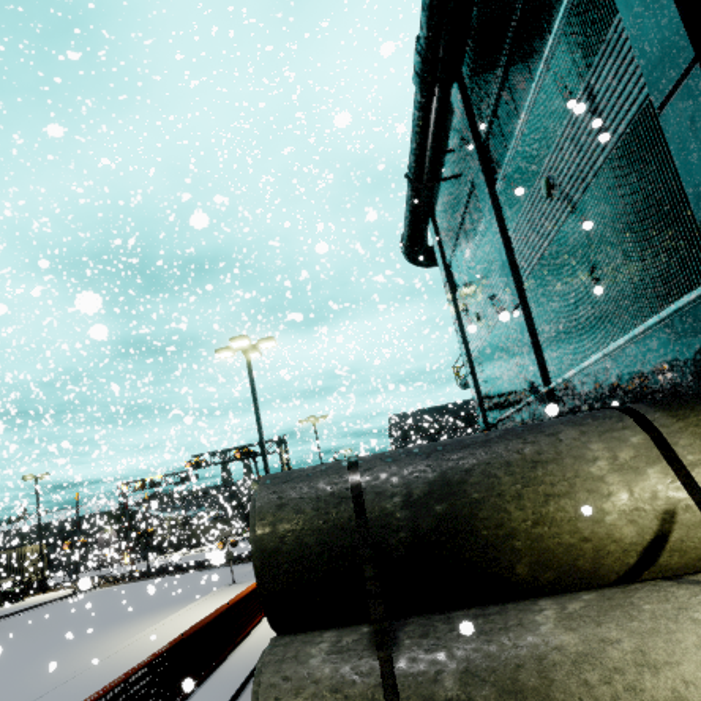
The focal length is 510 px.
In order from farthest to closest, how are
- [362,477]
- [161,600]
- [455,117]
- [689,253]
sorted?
[161,600] > [455,117] > [689,253] > [362,477]

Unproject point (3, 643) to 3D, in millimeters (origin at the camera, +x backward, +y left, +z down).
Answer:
(-18915, 14909, 12601)

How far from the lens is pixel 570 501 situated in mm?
5221

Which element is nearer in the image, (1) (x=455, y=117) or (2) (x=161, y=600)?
(1) (x=455, y=117)

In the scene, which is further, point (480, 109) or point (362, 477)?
point (480, 109)

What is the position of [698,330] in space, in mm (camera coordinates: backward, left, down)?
(-7989, -4954, -204)

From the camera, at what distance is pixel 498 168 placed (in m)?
15.5

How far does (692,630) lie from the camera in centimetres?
421

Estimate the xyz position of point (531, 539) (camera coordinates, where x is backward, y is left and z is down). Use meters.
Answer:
(-5.14, -1.80, 1.93)

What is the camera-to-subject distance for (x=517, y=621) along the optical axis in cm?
454

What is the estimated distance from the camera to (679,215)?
8.03 m

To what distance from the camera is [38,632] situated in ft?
66.8

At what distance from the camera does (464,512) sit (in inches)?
207

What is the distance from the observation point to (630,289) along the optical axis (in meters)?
9.56

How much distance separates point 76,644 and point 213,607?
16.5 ft

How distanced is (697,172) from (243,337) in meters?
14.7

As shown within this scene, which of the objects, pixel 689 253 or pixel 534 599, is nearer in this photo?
pixel 534 599

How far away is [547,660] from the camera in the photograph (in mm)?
4130

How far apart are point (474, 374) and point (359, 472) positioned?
17222 millimetres

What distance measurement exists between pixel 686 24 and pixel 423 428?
75.4 m

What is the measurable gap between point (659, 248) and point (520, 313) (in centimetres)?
617

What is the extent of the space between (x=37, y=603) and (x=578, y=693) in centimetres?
3761

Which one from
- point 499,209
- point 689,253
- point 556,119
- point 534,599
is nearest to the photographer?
point 534,599
